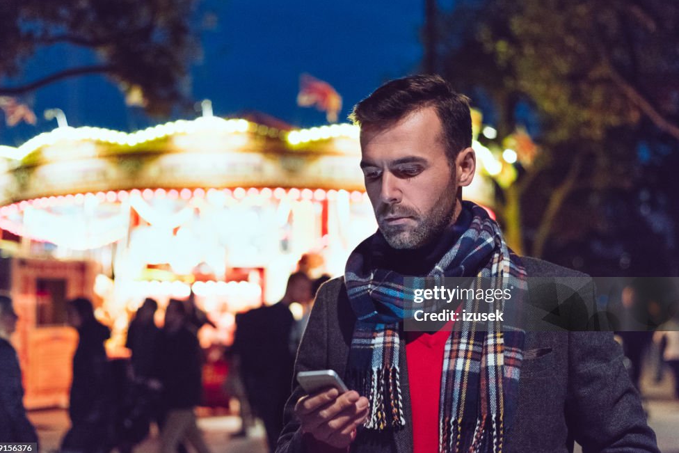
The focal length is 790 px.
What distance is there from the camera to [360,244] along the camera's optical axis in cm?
238

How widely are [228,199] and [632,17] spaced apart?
25.3ft

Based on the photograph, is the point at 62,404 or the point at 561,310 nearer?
the point at 561,310

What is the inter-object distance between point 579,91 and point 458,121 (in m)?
14.5

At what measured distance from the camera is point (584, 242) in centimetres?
4028

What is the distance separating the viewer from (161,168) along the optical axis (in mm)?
12081

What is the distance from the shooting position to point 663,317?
527 inches

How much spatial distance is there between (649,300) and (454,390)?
12068 mm

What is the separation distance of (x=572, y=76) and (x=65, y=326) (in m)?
10.8

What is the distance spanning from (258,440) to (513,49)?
16.9 metres

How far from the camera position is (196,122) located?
39.2 ft

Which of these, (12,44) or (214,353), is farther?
(214,353)

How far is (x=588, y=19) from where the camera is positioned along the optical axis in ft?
46.3

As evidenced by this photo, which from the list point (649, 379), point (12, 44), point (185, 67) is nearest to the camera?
point (12, 44)

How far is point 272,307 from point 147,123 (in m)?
27.9

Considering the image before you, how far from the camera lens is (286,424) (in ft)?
7.61

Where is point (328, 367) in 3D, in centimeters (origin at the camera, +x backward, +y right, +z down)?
(-223, -3, 40)

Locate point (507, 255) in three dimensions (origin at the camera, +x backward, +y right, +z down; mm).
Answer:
(-2230, 476, 83)

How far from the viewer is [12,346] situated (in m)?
5.56

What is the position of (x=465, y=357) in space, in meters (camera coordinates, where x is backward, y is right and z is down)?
(-2.11, 0.34, 0.35)

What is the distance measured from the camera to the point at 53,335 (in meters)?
15.0

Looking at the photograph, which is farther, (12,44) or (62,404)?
(62,404)

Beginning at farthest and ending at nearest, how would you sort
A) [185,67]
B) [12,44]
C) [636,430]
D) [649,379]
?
[649,379], [185,67], [12,44], [636,430]
